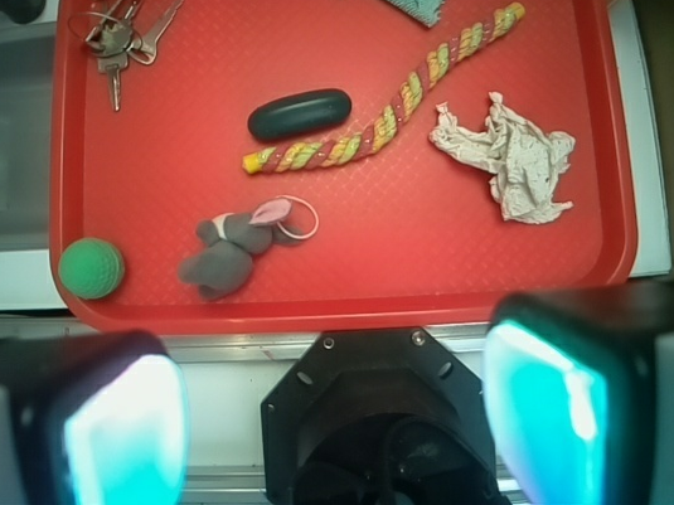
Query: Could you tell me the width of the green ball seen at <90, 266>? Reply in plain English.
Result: Around 0.040 m, I'd say.
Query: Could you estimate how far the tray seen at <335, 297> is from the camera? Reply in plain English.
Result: 0.289 m.
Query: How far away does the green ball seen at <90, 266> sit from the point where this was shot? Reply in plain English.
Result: I'd say 0.259 m.
